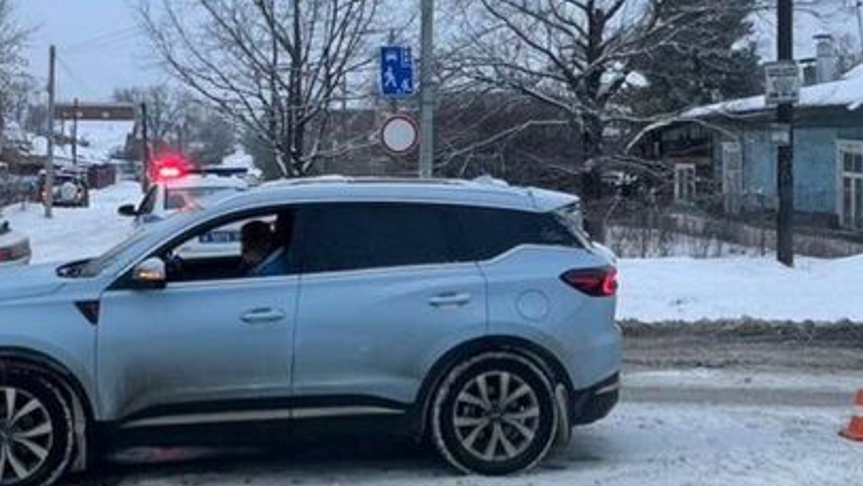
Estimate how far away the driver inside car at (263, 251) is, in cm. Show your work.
Edges: (263, 220), (263, 276)
Actual span ≈ 30.7 cm
Span in pixels = 276 − 220 = 56 px
Focal length ≈ 1270 px
Depth = focal length × actual span ÷ span in pixels = 1270 × 30.7 ÷ 56 = 696.2 cm
